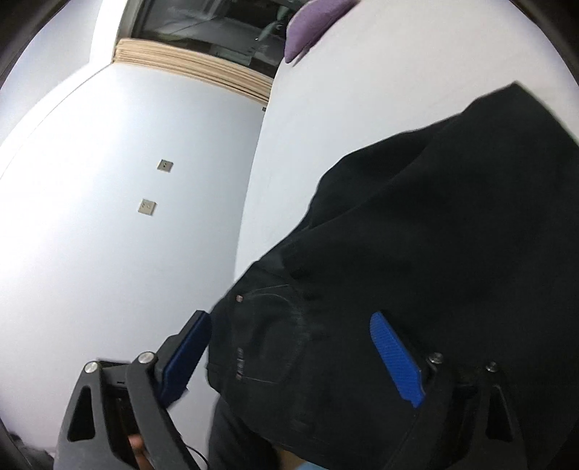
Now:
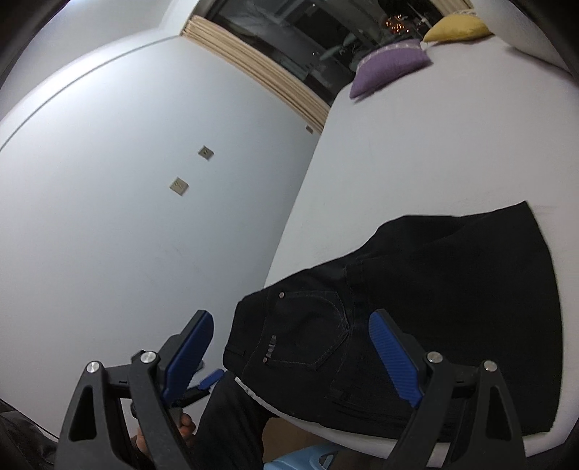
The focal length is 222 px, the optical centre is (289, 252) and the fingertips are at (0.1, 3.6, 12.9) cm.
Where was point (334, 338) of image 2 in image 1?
[294, 344]
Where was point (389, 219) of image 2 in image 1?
[328, 169]
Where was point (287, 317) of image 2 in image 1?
[248, 325]
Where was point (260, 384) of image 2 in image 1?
[237, 406]
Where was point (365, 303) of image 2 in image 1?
[319, 295]
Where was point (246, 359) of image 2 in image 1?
[223, 378]
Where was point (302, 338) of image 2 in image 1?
[264, 350]
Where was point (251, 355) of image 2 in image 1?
[226, 373]
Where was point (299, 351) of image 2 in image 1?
[264, 365]
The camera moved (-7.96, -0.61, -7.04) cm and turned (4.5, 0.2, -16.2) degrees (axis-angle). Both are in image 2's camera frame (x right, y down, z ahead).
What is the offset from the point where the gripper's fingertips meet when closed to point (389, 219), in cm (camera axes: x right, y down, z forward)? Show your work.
Same point in image 1: (328, 169)
Lens distortion: too large to triangulate
Depth by eye: about 31.4 cm
Right of the camera: about 15.2 cm
Down from the camera: about -5.0 cm
Offset = (right, down, depth) - fingertips = (15.2, -5.0, 31.4) - (0.1, 3.6, 12.9) = (15.1, -8.6, 18.5) cm
If I closed now, would that point be between the fingertips? no
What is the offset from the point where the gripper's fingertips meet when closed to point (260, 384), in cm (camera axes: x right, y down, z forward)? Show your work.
Same point in image 1: (237, 406)
Lens distortion: too large to triangulate
Depth by eye: about 28.8 cm
Right of the camera: about -4.5 cm
Down from the camera: about 19.8 cm
Offset = (right, down, depth) - fingertips = (-4.5, 19.8, 28.8) - (0.1, 3.6, 12.9) = (-4.6, 16.2, 15.9) cm
If I closed now, would that point be between the fingertips? no
